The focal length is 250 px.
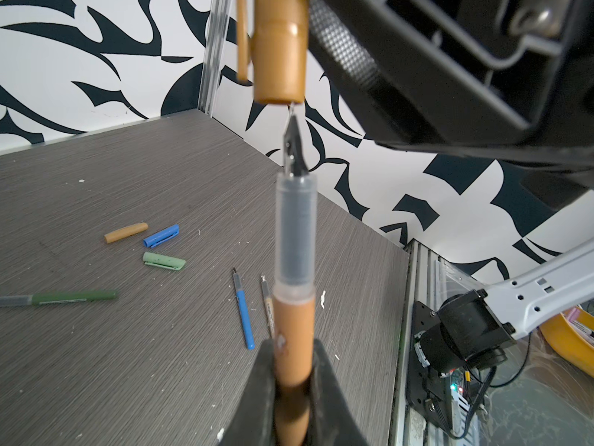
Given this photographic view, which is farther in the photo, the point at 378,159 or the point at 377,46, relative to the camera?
the point at 378,159

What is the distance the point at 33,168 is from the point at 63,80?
0.544 feet

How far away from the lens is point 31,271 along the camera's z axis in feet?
0.98

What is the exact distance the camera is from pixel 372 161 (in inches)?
25.49

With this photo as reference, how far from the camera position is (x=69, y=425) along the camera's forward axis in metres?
0.24

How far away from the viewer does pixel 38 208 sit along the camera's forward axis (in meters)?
0.35

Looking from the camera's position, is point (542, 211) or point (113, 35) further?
point (542, 211)

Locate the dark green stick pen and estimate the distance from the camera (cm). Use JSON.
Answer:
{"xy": [51, 298], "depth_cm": 28.4}

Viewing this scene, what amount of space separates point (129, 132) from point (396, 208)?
0.68 meters

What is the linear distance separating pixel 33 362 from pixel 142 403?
0.12 m

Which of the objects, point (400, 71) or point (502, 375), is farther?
point (502, 375)

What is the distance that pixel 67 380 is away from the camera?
0.25m

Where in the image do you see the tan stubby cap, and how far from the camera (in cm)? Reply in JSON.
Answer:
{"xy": [125, 232], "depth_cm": 37.2}

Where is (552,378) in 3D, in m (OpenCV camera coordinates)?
(0.529, 0.301, 0.544)

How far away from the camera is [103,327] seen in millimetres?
294

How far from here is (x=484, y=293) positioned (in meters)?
0.36

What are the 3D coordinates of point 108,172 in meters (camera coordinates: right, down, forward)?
(-0.350, -0.089, 0.448)

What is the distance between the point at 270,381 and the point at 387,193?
654 millimetres

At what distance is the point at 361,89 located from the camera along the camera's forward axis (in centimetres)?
8.0
